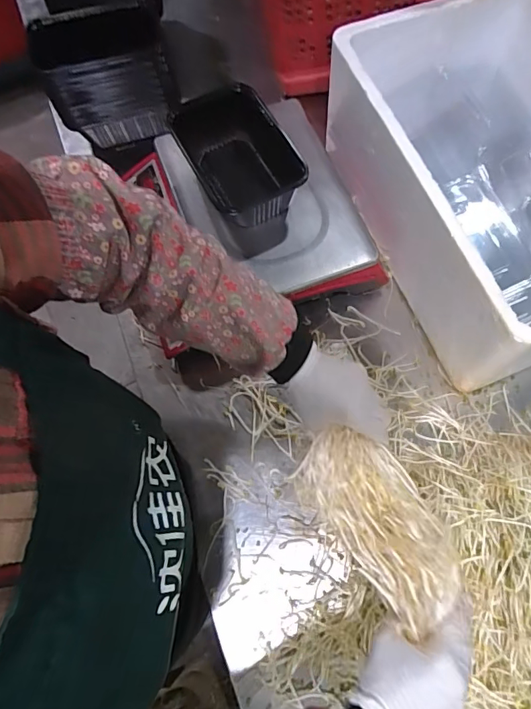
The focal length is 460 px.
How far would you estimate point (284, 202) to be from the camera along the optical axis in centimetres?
59.9

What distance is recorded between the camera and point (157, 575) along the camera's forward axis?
1.176 feet

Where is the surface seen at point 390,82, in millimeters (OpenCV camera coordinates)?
(191, -406, 676)

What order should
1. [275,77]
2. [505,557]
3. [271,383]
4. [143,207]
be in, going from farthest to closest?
1. [275,77]
2. [271,383]
3. [505,557]
4. [143,207]

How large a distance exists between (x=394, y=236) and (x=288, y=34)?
0.374 meters

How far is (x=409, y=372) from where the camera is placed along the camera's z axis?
634mm

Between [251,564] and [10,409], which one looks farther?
[251,564]

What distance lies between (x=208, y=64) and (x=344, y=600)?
0.909 metres

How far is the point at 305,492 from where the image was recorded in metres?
0.582

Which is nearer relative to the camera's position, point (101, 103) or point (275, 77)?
point (101, 103)

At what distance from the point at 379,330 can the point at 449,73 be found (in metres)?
0.407

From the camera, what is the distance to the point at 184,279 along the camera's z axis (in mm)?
416

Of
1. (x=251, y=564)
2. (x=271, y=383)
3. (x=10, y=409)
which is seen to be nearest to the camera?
(x=10, y=409)

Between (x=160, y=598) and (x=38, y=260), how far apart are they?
0.260 m

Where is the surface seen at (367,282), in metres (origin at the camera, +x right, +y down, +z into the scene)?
(0.145, -0.100, 0.627)

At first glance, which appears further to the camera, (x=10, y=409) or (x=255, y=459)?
(x=255, y=459)

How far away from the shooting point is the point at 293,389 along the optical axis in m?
0.468

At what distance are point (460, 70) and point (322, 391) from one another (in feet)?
1.855

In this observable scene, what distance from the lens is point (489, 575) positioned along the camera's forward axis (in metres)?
0.487

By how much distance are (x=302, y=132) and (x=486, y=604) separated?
0.628 metres

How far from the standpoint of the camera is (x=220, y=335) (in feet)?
1.458

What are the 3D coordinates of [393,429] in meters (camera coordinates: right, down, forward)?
(0.176, 0.102, 0.603)

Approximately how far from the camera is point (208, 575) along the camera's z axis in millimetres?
567
